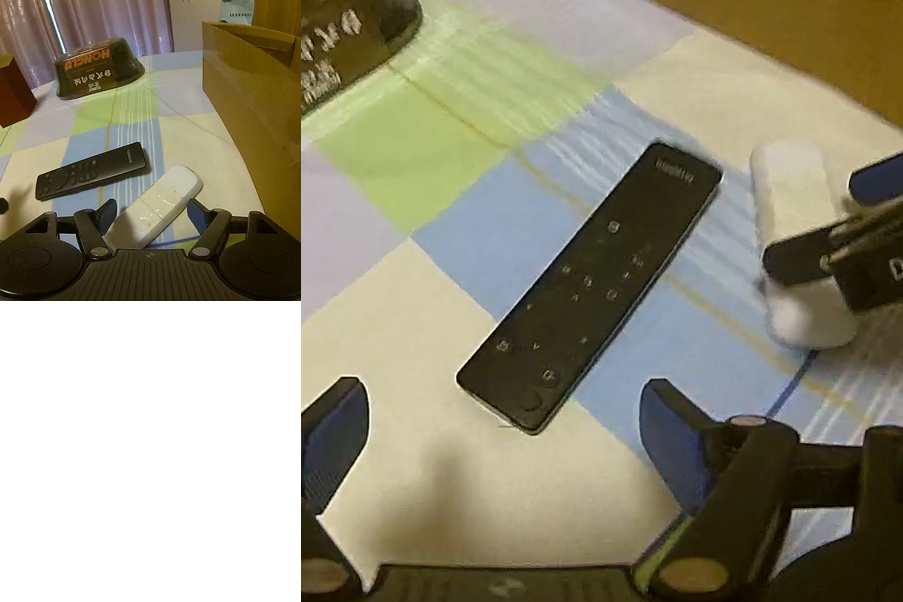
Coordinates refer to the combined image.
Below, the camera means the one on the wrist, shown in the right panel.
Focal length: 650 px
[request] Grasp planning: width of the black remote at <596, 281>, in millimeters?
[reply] Looks like 40 mm.
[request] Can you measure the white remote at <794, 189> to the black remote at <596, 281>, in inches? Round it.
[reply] Looks like 4 in.
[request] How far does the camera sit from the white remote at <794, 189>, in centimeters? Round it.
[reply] About 28 cm from the camera.
